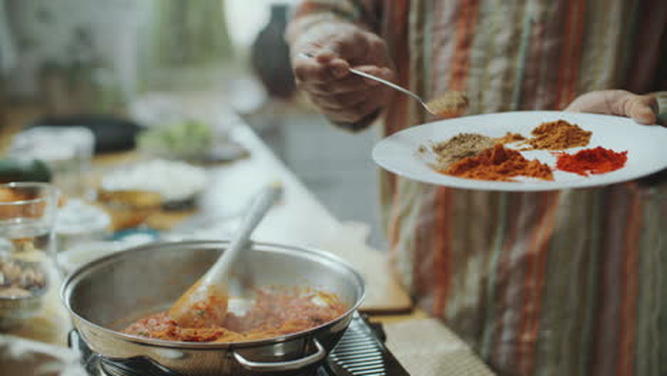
[request] Guess the length of the small dish on counter at (157,183).
[reply] 177 mm.
[request] the depth at the wooden spoon in pan at (217,275)?
[reply] 934 mm.
[request] Depth of the spice on plate at (499,165) from the viewer?
[reply] 774 mm.
[request] Sanity check: how long is the spice on plate at (499,165) really?
[reply] 82 mm.
[request] What's the distance between the small dish on counter at (157,183) and the spice on plate at (499,165)?
[reply] 919 mm.
